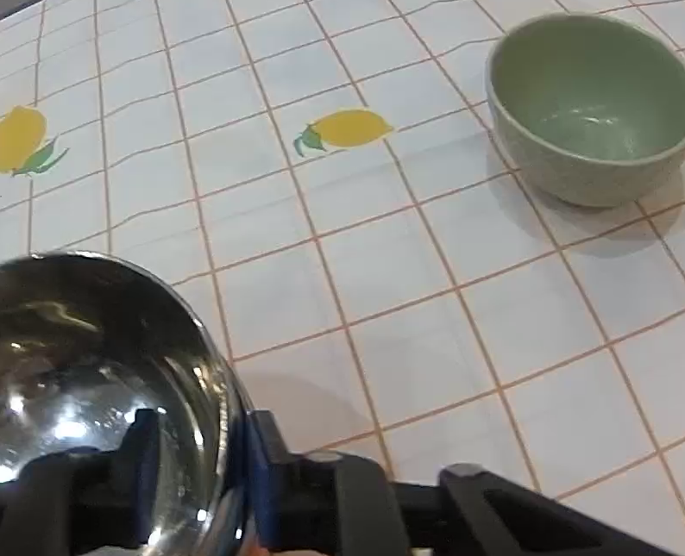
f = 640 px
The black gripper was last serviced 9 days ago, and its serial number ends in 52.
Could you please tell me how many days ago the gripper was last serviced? The gripper was last serviced 9 days ago.
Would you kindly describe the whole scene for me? A shiny metal bowl sits at the lower left and a pale green bowl sits at the upper right. They rest on a white tablecloth with an orange-brown grid and printed yellow lemons. Dark gripper parts are visible along the bottom edge.
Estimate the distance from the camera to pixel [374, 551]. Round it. 7 centimetres
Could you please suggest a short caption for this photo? Two bowls on a lemon-print tablecloth
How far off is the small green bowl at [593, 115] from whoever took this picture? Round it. 28 centimetres
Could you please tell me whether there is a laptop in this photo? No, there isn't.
